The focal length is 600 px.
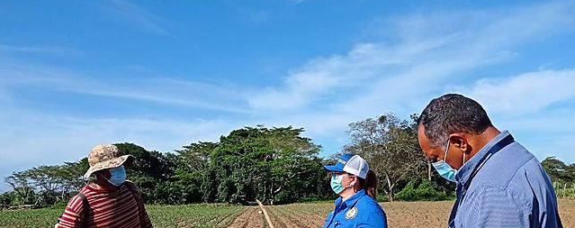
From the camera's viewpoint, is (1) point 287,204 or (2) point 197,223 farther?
(1) point 287,204

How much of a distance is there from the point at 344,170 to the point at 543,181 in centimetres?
191

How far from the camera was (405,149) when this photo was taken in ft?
144

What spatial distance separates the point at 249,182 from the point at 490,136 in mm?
44681

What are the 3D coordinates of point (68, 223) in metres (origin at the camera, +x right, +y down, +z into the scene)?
(-1.11, 0.55, 3.02)

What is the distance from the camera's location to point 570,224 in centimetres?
1749

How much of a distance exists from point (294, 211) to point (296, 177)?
60.2 feet

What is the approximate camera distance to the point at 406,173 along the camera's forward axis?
1756 inches

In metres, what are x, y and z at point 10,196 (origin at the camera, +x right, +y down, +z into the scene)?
(-22.27, 6.65, 47.58)

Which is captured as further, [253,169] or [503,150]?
[253,169]

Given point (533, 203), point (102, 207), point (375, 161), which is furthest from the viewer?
point (375, 161)

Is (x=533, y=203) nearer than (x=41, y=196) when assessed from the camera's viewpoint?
Yes

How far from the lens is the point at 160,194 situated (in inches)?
1878

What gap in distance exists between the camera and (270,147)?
52.2 m

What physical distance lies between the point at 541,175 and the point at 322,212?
26839mm

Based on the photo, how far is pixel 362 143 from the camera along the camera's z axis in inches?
1784

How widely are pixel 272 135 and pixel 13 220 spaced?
30.6m

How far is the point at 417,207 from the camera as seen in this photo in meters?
29.8

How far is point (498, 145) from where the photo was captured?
5.68 ft

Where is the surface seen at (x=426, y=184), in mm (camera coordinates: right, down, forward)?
(9889, 4980, 42510)

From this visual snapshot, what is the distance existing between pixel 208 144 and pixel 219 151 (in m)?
6.22

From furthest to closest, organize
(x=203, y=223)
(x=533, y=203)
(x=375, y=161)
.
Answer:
(x=375, y=161) > (x=203, y=223) > (x=533, y=203)

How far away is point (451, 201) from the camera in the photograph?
37863 millimetres
